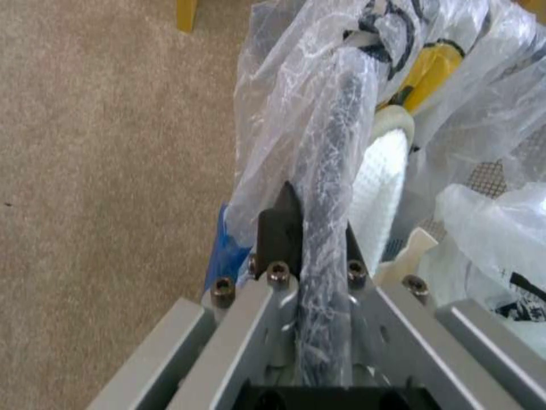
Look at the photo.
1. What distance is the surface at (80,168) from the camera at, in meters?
0.348 m.
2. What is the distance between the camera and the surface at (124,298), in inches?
12.4 in.
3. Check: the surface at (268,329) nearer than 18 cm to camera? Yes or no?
Yes.
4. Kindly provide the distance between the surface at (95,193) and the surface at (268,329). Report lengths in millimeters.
344 mm.
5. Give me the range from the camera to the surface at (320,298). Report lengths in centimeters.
8.5 cm.
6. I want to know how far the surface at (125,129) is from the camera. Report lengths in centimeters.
37.8 cm.
